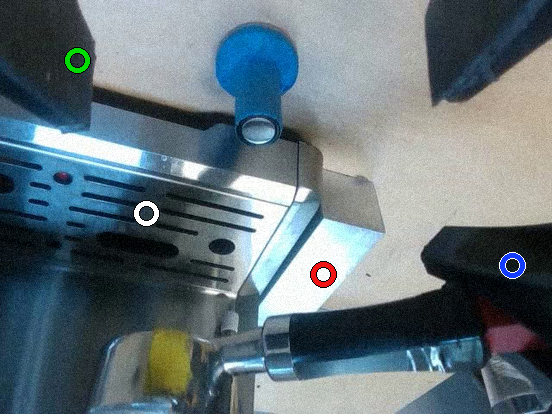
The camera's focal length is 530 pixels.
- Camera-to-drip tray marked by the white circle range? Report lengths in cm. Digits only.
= 34.6
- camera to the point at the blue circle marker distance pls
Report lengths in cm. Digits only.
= 18.8
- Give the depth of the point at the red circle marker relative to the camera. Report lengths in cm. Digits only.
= 41.7
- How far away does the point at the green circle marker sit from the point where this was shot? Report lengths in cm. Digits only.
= 9.9
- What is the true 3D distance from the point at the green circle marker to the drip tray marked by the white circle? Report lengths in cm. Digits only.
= 25.4
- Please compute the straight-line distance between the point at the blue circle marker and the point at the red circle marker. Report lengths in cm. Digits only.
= 23.6
